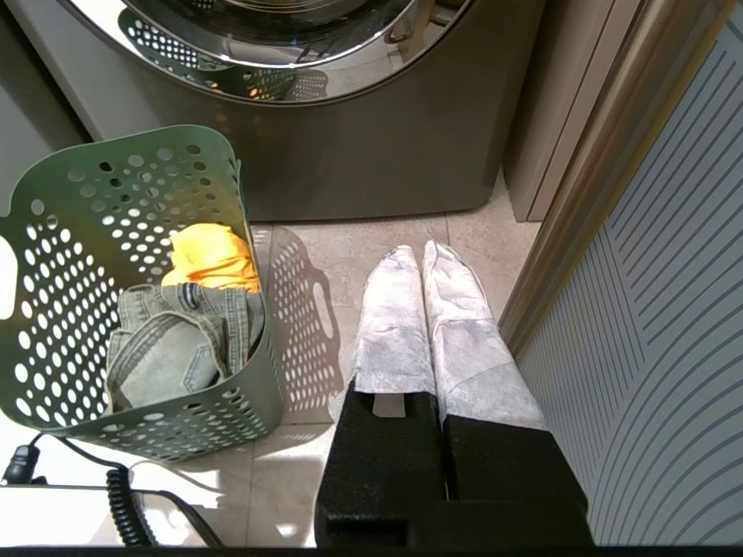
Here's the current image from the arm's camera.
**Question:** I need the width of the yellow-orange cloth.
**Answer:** About 12.7 cm

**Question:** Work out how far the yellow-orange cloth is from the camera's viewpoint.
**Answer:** About 76.2 cm

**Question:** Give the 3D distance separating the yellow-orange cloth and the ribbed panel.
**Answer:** About 66.9 cm

